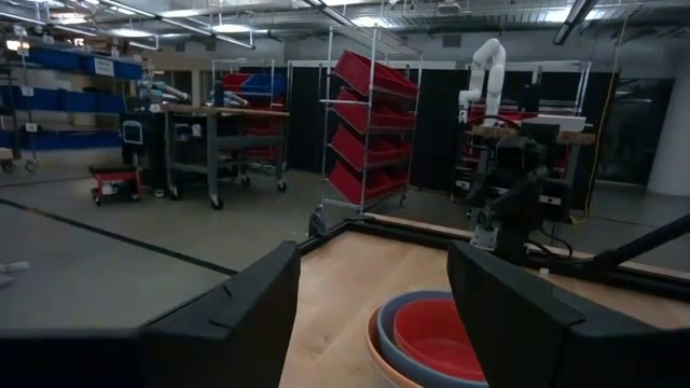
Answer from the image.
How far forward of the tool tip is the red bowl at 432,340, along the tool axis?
19.9 centimeters.

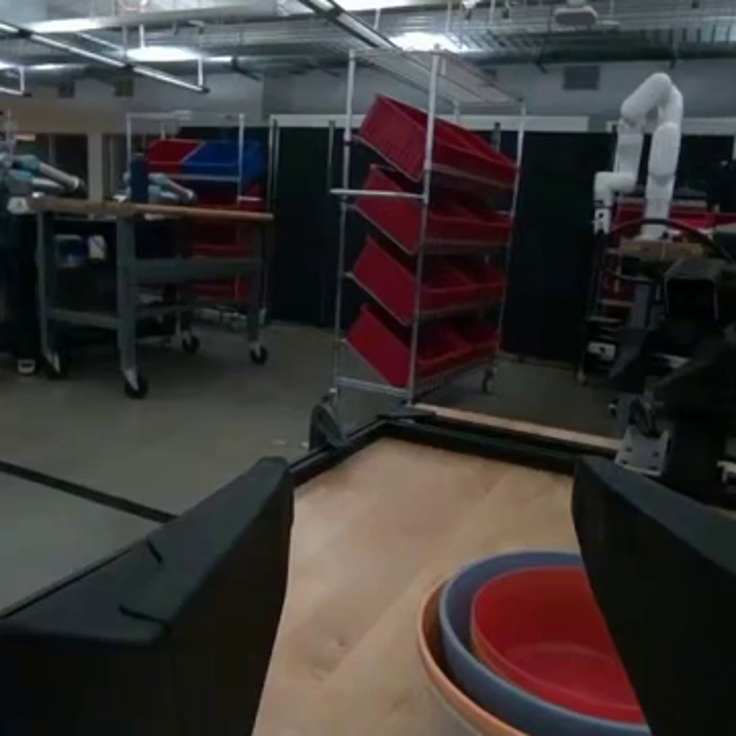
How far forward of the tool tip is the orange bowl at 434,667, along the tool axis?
13.6 centimeters.

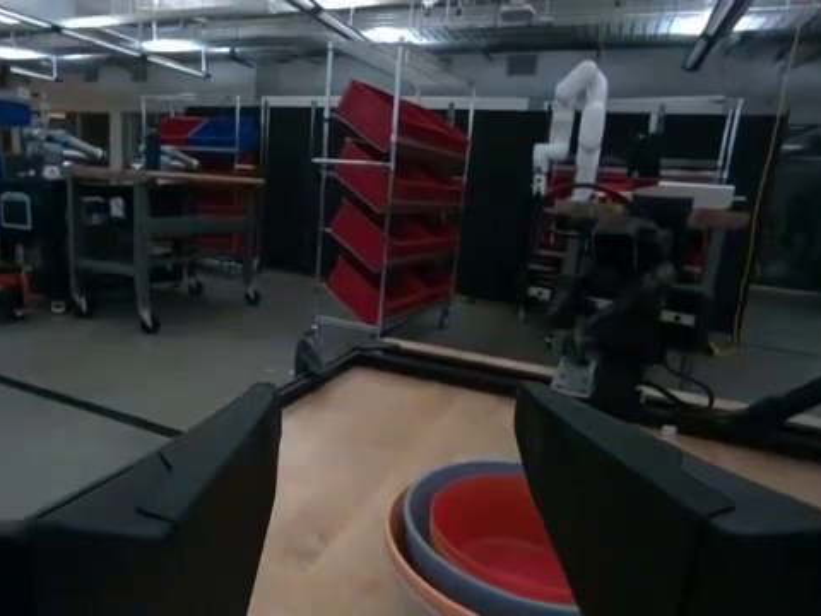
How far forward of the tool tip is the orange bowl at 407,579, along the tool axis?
12.5 centimeters.

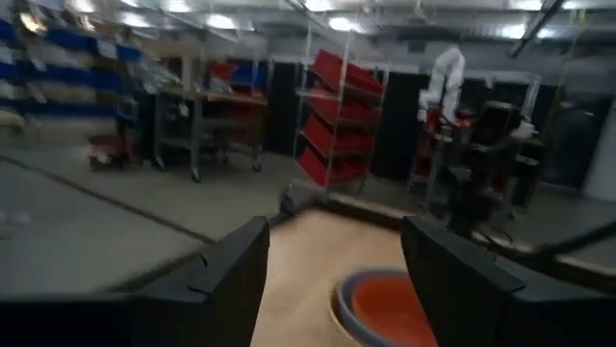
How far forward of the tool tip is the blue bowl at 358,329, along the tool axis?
11.7 centimeters.

